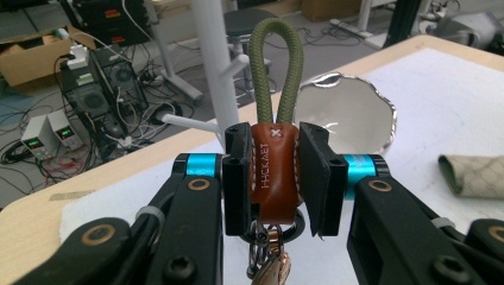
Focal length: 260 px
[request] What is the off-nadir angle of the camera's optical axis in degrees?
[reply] 48
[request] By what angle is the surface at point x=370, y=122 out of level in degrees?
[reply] 60
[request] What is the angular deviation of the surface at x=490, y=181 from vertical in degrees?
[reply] 62
